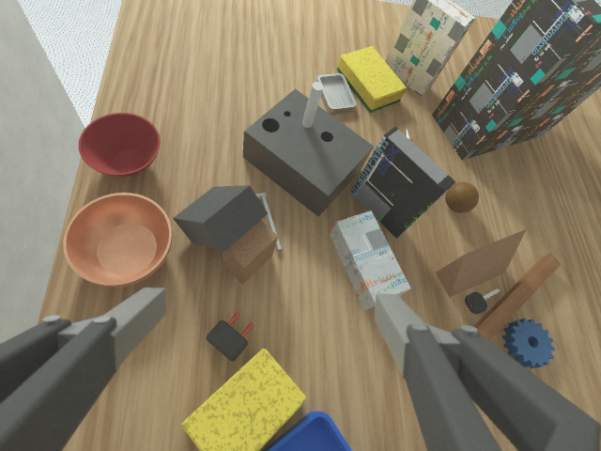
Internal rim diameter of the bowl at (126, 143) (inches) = 3.3 inches
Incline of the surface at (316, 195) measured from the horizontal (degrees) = 90 degrees
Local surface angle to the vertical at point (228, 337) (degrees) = 90 degrees
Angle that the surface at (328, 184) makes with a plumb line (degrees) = 90 degrees
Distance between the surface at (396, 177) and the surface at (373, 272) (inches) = 4.4 inches
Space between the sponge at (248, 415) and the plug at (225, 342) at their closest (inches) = 0.4 inches
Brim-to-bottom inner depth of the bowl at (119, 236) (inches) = 1.4 inches
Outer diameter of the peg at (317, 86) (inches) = 0.5 inches
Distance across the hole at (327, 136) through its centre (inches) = 0.7 inches
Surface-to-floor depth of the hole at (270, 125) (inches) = 0.9 inches
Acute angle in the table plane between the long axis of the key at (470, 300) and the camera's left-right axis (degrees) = 26 degrees
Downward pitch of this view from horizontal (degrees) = 63 degrees
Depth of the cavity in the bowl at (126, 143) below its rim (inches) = 1.5 inches
